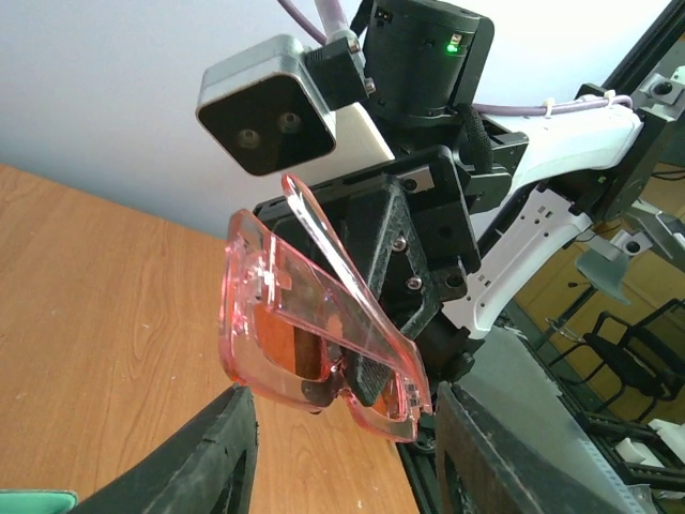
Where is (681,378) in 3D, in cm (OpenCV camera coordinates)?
(212.3, 74.5, 257.0)

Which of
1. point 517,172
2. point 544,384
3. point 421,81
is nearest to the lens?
point 421,81

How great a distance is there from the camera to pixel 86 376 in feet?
1.26

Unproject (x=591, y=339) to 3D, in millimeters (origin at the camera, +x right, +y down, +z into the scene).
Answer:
(1765, 570, 2902)

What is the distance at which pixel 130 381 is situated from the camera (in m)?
0.41

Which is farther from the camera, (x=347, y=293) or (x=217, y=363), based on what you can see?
(x=217, y=363)

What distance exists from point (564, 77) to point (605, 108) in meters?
0.43

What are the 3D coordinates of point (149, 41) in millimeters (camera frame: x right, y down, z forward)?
(-263, -301, 575)

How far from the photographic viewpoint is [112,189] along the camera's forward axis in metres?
0.67

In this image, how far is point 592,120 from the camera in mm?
356

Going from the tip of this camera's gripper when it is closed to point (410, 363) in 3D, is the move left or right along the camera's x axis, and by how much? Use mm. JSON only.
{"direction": "right", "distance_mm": 27}

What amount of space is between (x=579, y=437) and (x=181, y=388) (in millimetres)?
758

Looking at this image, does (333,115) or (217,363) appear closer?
(333,115)

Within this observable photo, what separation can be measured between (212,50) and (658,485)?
42.58 inches

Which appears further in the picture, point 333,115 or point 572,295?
point 572,295

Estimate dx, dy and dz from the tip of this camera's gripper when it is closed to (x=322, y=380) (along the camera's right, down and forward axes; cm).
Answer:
(-0.6, 0.3, 3.5)

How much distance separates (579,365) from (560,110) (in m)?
3.19

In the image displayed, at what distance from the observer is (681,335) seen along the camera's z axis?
8.818 ft

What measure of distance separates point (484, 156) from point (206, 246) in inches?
19.90

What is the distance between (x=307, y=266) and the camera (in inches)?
4.29

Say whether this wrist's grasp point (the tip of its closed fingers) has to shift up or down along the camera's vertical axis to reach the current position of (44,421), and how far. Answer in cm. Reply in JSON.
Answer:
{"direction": "down", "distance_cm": 9.7}

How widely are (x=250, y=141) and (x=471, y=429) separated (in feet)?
0.42

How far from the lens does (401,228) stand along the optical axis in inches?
6.61

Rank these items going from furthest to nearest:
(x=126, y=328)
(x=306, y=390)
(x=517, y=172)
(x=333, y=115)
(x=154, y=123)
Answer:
(x=154, y=123), (x=126, y=328), (x=517, y=172), (x=333, y=115), (x=306, y=390)

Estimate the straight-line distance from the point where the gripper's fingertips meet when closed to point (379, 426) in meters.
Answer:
0.07

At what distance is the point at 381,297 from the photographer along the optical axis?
0.18 meters

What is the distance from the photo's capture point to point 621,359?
2.76 meters
